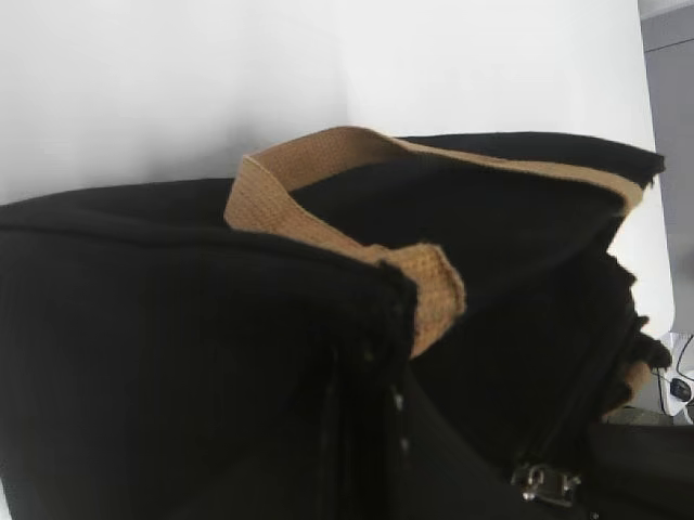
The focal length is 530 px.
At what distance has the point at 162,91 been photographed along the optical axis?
213 mm

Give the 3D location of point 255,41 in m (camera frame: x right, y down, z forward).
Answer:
(-0.042, -0.091, 0.239)

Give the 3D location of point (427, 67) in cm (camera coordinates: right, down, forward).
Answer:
(4.6, -10.4, 31.4)

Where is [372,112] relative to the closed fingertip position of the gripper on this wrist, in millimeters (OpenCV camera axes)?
(10, -104, 166)

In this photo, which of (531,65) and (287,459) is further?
(531,65)

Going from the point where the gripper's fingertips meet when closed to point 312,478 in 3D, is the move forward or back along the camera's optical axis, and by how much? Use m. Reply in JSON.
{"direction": "back", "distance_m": 0.051}

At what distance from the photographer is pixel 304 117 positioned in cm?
25.6

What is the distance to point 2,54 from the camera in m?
0.179

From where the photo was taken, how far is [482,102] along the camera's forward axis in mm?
349

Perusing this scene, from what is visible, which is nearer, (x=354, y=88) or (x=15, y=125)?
(x=15, y=125)

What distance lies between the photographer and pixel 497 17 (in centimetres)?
35.5

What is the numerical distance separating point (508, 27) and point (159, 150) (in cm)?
26.2

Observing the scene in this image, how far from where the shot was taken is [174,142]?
0.700ft

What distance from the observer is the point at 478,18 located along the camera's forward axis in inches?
13.53

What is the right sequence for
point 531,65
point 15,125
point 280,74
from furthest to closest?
point 531,65 → point 280,74 → point 15,125

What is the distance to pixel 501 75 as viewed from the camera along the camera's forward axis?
14.21 inches

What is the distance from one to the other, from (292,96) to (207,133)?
0.049m

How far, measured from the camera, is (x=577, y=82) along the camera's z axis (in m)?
0.429

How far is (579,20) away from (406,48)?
206 mm

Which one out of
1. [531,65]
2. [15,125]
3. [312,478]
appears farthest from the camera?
[531,65]

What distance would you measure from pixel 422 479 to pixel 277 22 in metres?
0.226

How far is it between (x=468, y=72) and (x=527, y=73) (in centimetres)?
6.7

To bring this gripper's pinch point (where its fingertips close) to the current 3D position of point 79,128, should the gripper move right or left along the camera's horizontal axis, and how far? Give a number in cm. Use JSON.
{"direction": "left", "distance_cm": 9.9}

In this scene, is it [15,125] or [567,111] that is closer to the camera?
[15,125]

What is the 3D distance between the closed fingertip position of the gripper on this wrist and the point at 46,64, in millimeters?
160

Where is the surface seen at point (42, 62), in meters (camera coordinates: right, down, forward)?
(-0.107, -0.064, 0.187)

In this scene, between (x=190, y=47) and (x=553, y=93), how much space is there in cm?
28.9
